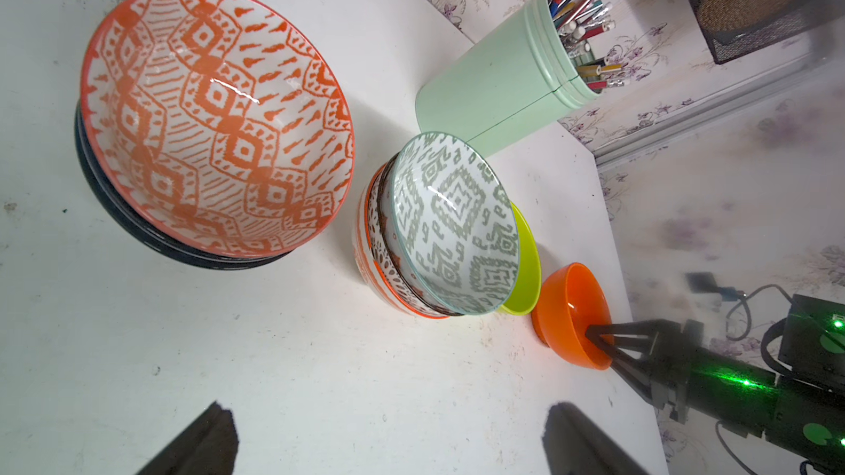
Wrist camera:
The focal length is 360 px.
* **hand-frame displacement to the pen cup seen at x=512, y=85 (centimeters; positive means right and up and forward):** +11, +4, +27
* **TCP vertical move in camera frame for the orange-white patterned bowl seen at x=216, y=113:** up
* **the orange-white patterned bowl seen at x=216, y=113 L-R distance from jaws (centimeters; count right as positive):** -10
* **jaw tips to the orange-white patterned bowl seen at x=216, y=113 forward along the approach axis (centimeters):** 14
